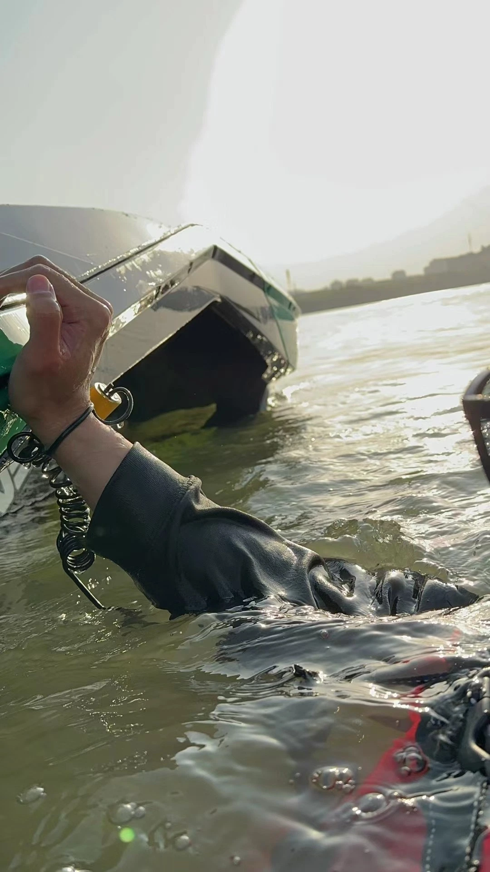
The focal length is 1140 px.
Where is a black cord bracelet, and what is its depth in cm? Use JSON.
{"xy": [68, 432], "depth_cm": 92.0}
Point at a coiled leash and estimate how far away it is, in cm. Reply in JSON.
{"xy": [65, 486], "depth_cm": 97.4}
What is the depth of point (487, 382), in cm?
94.0
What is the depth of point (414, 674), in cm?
78.9
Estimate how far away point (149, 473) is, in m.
0.93
